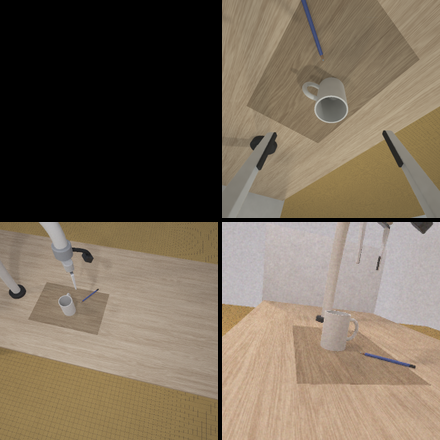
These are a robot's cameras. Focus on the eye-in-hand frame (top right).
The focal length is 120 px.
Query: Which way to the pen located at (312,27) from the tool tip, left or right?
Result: left
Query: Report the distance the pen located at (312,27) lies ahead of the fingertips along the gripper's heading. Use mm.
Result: 204
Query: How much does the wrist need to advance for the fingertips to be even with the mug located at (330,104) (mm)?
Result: 188
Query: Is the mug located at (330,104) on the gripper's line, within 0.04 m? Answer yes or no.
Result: no
